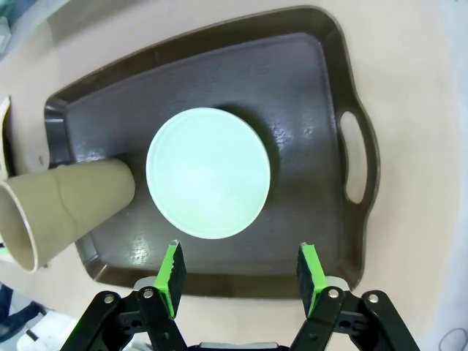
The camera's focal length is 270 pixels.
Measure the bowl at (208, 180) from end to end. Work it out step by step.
True span ≈ 11.5 cm
Opposite edges: (208, 107), (208, 238)
Span in the image = 238 − 107 = 131 px
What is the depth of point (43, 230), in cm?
17.0
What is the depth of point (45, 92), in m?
0.330
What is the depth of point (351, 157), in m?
0.236
